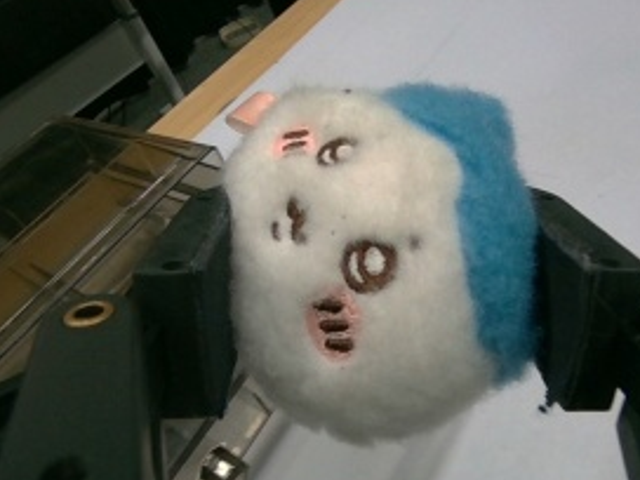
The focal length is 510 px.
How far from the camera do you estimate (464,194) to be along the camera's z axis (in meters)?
0.076

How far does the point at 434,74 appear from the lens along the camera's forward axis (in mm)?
403

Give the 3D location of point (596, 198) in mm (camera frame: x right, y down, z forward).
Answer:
(153, -23, 276)

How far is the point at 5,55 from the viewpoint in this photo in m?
1.429

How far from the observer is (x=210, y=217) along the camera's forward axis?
0.084 meters

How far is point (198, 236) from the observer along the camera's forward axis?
0.259ft

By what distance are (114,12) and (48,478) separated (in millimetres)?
1830

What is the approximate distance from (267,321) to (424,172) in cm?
3.3

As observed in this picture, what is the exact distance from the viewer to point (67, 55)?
5.090 feet

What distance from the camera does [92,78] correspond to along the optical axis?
161.5 centimetres

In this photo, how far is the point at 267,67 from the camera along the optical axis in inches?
19.89

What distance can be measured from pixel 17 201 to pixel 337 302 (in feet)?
0.869

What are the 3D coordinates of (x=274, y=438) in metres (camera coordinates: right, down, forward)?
(-0.021, 0.094, 0.238)

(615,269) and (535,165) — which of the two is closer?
(615,269)

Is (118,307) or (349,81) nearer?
(118,307)

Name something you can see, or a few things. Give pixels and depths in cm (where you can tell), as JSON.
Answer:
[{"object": "clear plastic box", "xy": [22, 257]}, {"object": "plush toy", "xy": [380, 276], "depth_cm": 7.3}]

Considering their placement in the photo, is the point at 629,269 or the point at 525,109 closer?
the point at 629,269

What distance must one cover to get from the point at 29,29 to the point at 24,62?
0.089 m
